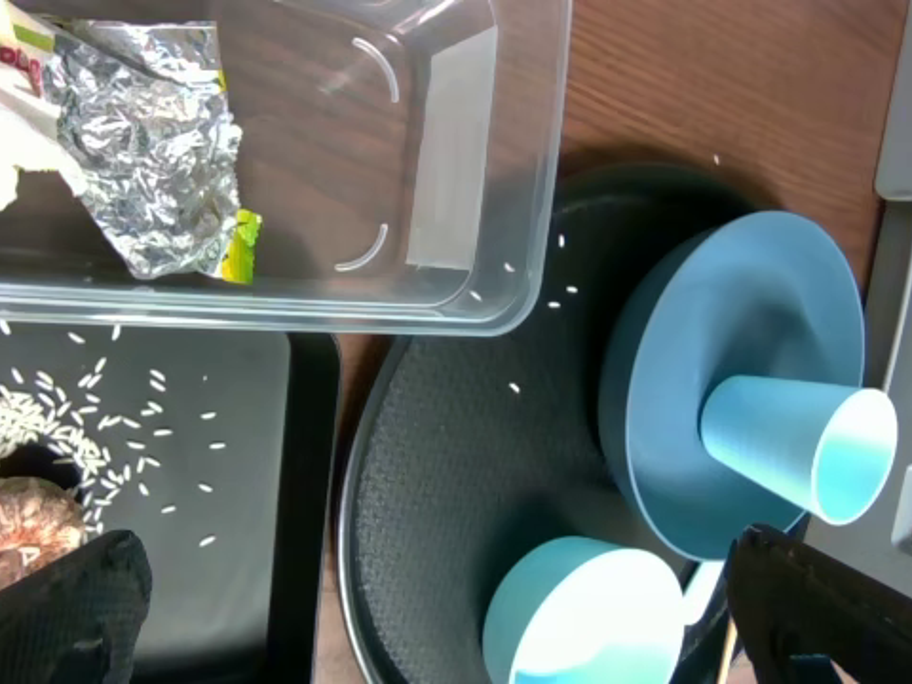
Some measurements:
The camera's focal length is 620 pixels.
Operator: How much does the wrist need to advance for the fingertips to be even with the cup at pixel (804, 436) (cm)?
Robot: Estimated 19.9 centimeters.
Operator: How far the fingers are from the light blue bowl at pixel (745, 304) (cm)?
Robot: 36.4 centimeters.
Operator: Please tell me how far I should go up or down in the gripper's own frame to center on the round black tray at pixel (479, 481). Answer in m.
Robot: The TCP, moving up or down in gripper coordinates to center on the round black tray at pixel (479, 481), needs to go 0.137 meters down.
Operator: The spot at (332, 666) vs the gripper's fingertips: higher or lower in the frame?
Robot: In the frame, the spot at (332, 666) appears lower than the gripper's fingertips.
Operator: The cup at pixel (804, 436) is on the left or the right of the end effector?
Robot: right
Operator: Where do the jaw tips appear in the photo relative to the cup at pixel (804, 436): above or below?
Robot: The jaw tips appear below the cup at pixel (804, 436) in the photo.
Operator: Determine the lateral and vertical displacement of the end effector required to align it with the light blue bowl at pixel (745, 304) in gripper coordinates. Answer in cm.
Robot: In gripper coordinates, pointing the fingers straight at the light blue bowl at pixel (745, 304) calls for a shift of 19.7 centimeters to the right and 8.0 centimeters down.
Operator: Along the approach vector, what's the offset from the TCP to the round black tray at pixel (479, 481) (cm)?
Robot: That'd be 19.1 centimeters.
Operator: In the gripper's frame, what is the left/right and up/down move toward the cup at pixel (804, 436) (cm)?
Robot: The sideways and vertical offset from the gripper's axis to the cup at pixel (804, 436) is 19.3 centimeters to the right and 11.4 centimeters down.
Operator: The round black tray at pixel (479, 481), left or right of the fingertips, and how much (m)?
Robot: For the round black tray at pixel (479, 481): 0.022 meters to the right.
